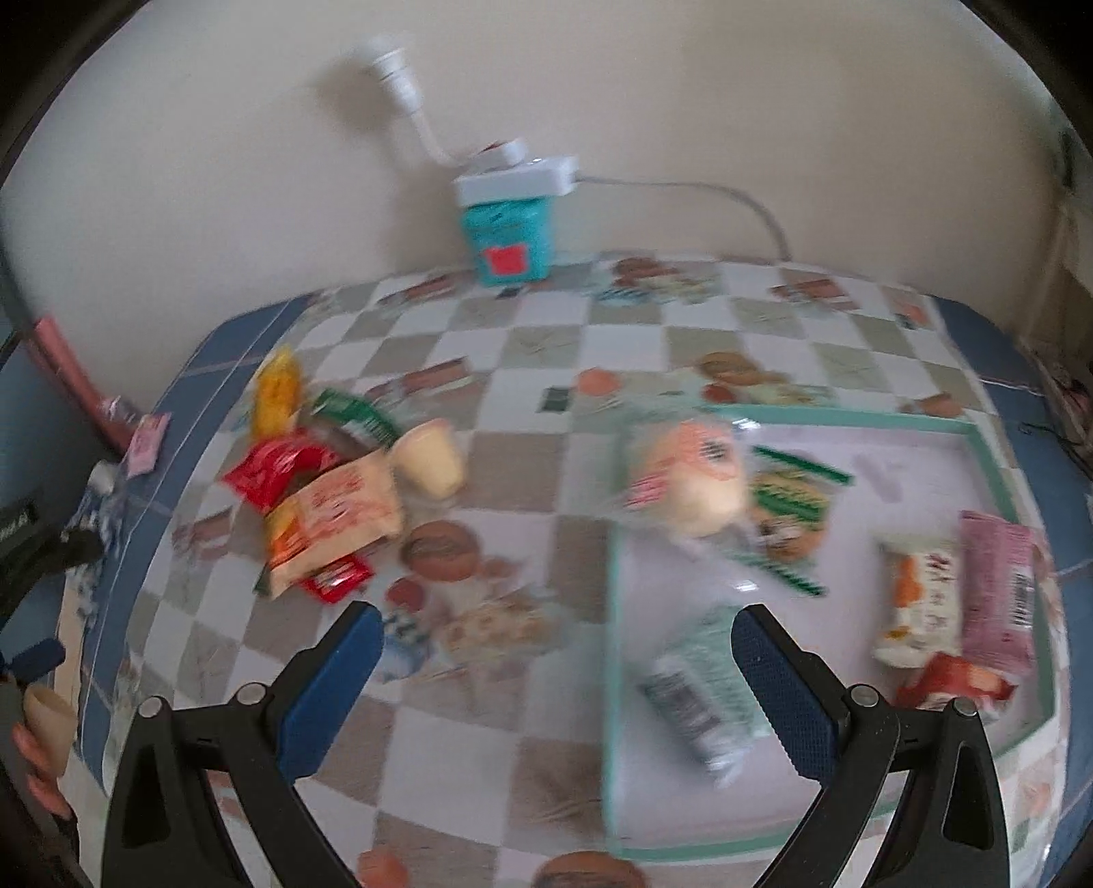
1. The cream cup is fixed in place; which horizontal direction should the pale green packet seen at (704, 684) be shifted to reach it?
Left.
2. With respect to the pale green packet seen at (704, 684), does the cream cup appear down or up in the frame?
Up.
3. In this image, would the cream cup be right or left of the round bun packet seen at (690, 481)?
Left.
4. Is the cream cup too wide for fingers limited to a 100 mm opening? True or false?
False.
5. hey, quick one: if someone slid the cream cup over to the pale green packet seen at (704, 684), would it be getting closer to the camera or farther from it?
Closer.
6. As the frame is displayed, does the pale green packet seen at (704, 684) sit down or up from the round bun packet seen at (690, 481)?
Down.
